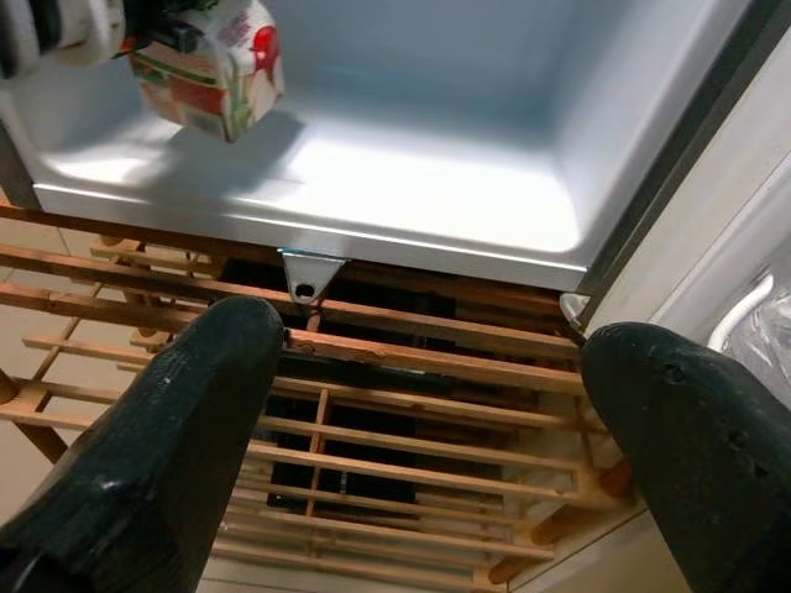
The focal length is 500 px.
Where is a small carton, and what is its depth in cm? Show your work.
Location: (215, 89)
Opposite edges: (162, 115), (272, 21)
Apparent size = sqrt((272 - 162)**2 + (115 - 21)**2) = 145 px
Real size ~ 9.5 cm
Depth = focal length * real size / apparent size = 500 * 9.5 / 145 = 32.8 cm
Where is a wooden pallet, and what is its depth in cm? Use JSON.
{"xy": [471, 358], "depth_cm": 32.1}
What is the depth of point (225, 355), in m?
0.073
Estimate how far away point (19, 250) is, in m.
0.316
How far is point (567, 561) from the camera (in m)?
0.573
